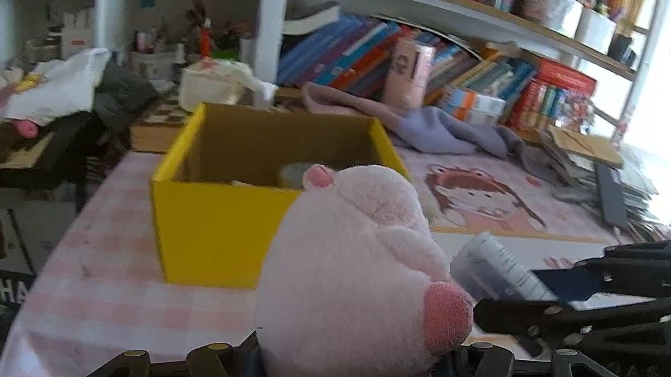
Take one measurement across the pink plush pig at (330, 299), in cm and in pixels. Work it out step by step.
Real span ≈ 6.0 cm
Opposite edges: (258, 336), (437, 246)
Span in the image = sqrt((437 - 258)^2 + (336 - 246)^2) = 200 px
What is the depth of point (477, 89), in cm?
86.1
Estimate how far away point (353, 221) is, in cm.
11.6
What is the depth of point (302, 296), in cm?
10.5
